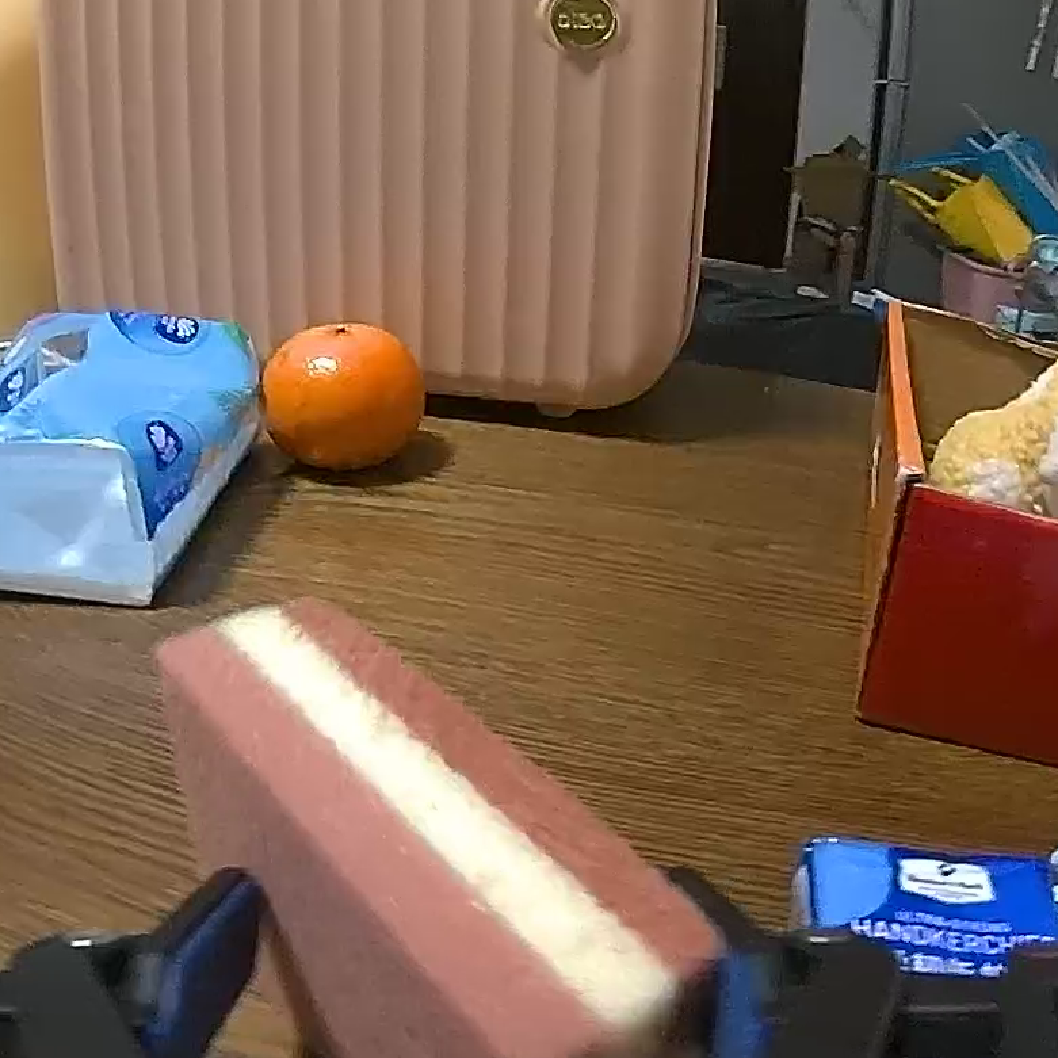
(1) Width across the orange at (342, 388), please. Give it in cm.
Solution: roughly 6.1 cm
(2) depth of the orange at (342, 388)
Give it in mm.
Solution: roughly 365 mm
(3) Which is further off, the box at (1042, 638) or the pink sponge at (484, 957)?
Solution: the box
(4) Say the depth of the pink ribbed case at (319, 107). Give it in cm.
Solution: roughly 37.6 cm
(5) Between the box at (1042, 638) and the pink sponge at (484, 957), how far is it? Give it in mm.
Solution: roughly 188 mm
